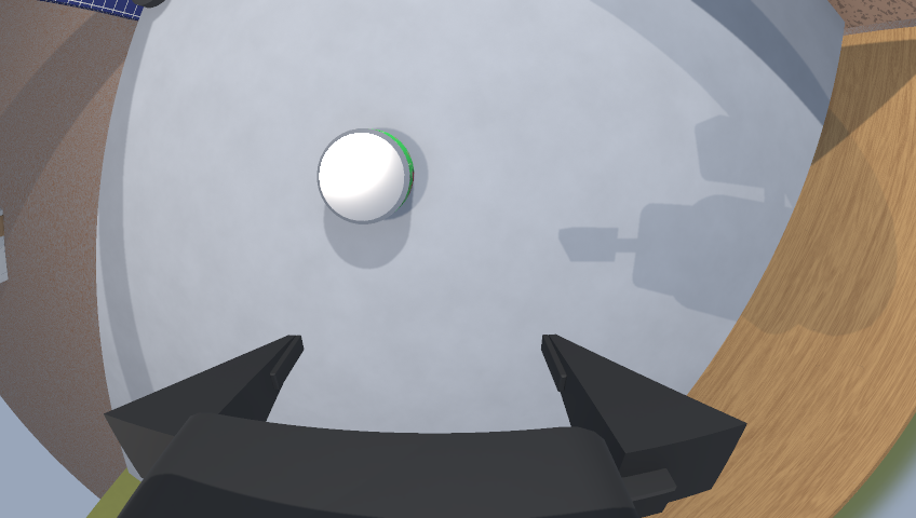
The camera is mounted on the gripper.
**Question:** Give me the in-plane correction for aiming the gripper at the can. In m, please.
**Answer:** Before approaching the can, the arm must first move 0.062 meters to the left and 0.032 meters up.

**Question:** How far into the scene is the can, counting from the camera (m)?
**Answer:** Looking through the camera, the can is about 0.309 meters away.

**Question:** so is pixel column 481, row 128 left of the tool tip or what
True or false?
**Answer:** False

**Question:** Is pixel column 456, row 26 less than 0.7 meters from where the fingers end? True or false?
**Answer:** True

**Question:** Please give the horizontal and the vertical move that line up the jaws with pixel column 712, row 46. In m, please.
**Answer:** The horizontal and vertical correction to target pixel column 712, row 46 is 0.286 meters to the right and 0.184 meters up.

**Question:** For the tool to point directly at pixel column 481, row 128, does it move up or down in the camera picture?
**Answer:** The gripper, to aim squarely at pixel column 481, row 128, must move in the image up.

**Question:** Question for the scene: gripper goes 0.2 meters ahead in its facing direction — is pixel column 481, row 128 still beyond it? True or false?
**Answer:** True

